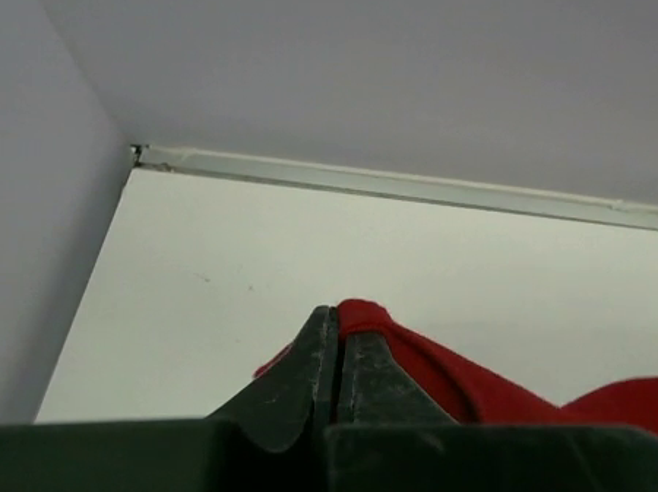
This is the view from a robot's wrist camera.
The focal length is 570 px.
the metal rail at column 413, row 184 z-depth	68.8 cm
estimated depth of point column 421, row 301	61.4 cm
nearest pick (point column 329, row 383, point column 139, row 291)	Point column 329, row 383
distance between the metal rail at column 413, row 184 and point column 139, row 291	33.6 cm
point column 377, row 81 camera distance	56.4 cm
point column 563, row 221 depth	64.7 cm
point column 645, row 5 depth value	42.9 cm
